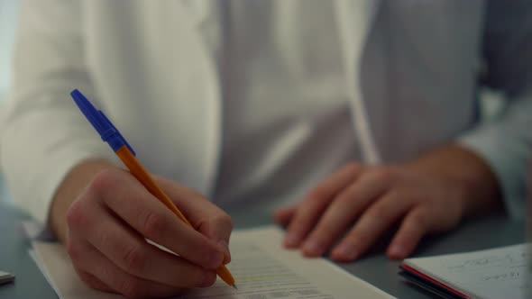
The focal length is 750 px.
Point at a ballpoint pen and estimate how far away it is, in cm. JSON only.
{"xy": [133, 163], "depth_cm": 42.1}
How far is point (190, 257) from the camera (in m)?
0.407
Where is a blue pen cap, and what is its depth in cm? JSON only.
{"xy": [100, 122], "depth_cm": 41.9}
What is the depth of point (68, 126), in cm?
57.4
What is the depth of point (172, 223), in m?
0.404
